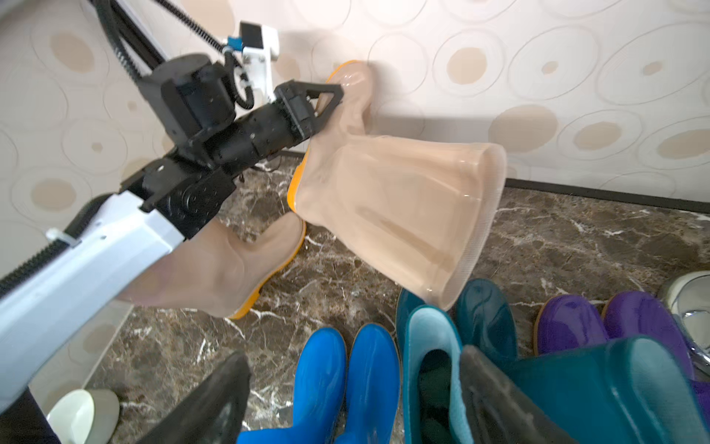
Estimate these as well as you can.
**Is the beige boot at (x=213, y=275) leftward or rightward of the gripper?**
Left.

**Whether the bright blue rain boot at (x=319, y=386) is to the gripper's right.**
Nope.

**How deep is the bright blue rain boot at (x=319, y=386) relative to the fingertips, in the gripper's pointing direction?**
Approximately 16.5 centimetres.

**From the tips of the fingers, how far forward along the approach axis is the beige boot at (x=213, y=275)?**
Approximately 24.9 centimetres.

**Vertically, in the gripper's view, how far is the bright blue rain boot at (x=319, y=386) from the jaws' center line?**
Down 28.3 centimetres.

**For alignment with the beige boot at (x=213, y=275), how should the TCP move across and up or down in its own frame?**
Left 22.4 centimetres and down 15.8 centimetres.

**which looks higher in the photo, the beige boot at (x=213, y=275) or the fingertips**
The beige boot at (x=213, y=275).

